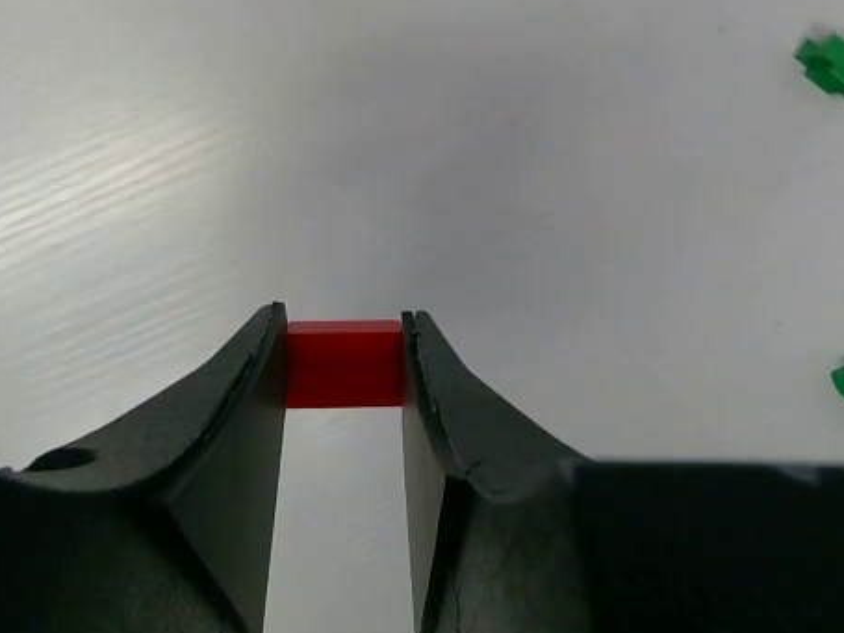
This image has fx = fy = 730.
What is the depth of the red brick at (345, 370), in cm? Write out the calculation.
True span ≈ 1.7 cm
Endpoints: (345, 322), (345, 407)
Span in pixels = 407 - 322 = 85 px
Depth = focal length · true span / span in pixels = 730 · 1.7 / 85 = 14.6 cm
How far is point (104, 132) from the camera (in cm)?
26.2
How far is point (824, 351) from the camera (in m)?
0.316
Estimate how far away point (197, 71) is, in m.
0.264
